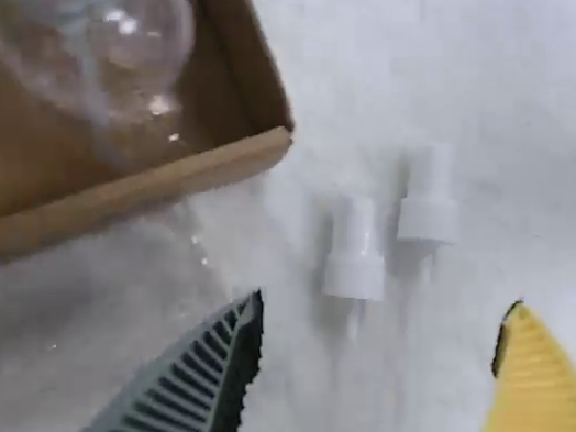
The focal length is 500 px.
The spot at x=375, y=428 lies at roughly 19 cm from the camera.
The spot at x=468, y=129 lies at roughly 19 cm from the camera.
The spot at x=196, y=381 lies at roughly 10 cm from the camera.
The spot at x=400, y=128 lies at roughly 19 cm from the camera.
